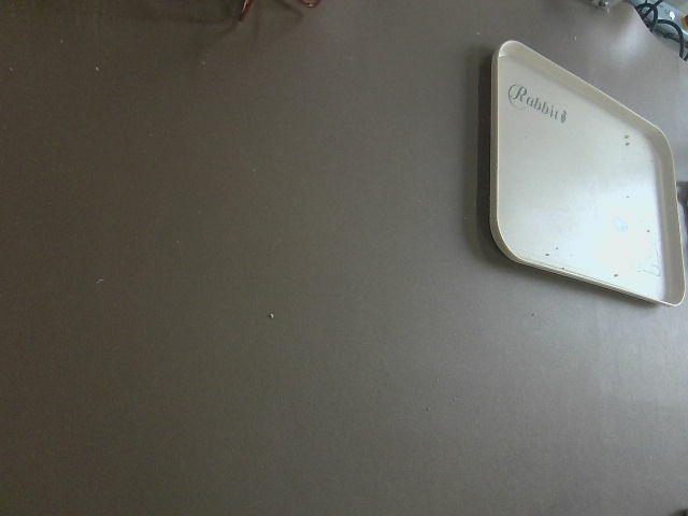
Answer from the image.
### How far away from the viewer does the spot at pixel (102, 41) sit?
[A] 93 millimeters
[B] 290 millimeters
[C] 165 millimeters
[B] 290 millimeters

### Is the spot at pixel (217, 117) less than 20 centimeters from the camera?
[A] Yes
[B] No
[B] No

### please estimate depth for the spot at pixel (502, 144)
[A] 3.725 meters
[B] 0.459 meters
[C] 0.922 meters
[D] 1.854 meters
[B] 0.459 meters

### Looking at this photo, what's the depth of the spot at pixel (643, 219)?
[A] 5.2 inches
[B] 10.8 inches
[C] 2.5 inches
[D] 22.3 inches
[D] 22.3 inches

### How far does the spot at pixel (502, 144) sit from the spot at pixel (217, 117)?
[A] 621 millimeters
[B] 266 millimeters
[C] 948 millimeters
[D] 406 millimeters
[B] 266 millimeters

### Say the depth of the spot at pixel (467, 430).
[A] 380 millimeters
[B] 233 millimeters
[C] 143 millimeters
[A] 380 millimeters

